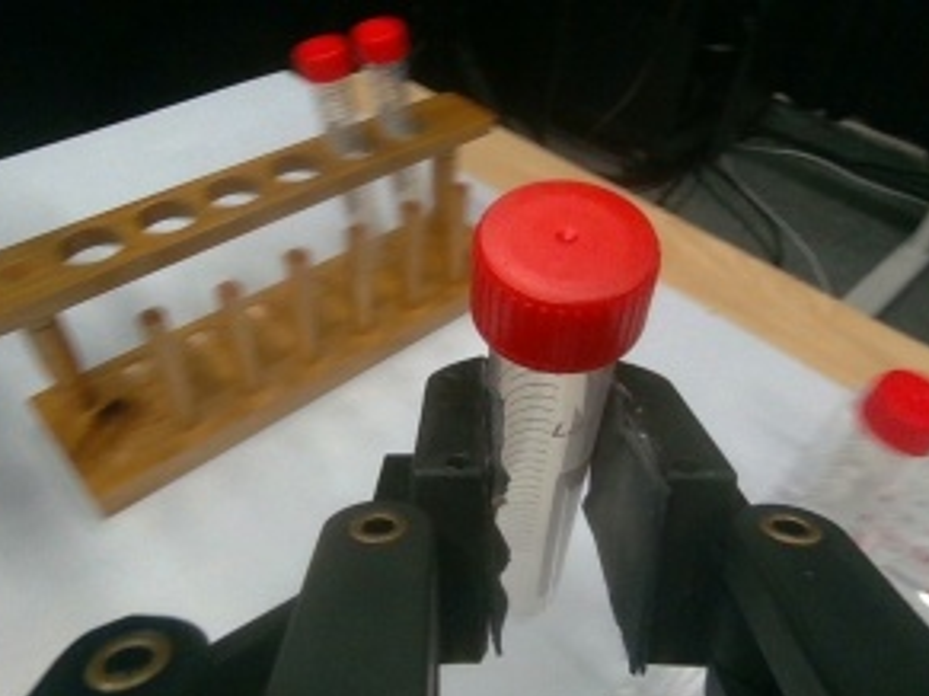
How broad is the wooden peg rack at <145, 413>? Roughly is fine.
about 10cm
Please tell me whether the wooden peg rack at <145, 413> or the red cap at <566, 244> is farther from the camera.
the wooden peg rack
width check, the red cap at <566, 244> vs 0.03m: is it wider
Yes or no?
no
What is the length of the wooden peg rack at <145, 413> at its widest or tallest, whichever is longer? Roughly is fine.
about 21cm
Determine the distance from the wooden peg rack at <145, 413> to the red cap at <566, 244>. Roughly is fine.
about 27cm
